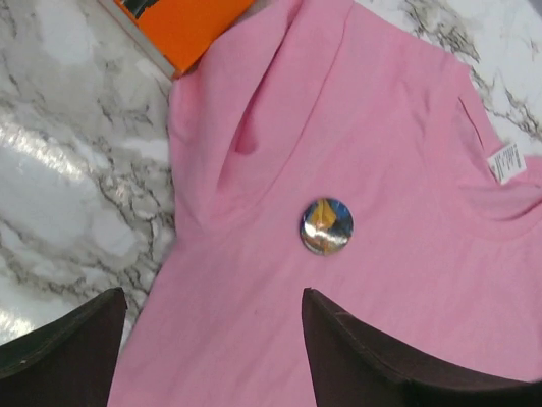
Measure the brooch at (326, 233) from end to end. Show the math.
Physical size ≈ 4.4 cm
Opposite edges: (326, 198), (326, 254)
Size in pixels = 254 − 198 = 56 px
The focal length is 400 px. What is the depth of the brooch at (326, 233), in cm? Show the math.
Depth = focal length × physical size ÷ size in pixels = 400 × 4.4 ÷ 56 = 31.4 cm
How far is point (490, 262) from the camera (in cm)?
37.3
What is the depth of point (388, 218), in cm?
33.0
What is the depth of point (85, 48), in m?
0.243
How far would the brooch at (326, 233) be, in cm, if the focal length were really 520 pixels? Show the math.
Depth = focal length × physical size ÷ size in pixels = 520 × 4.4 ÷ 56 = 40.9 cm
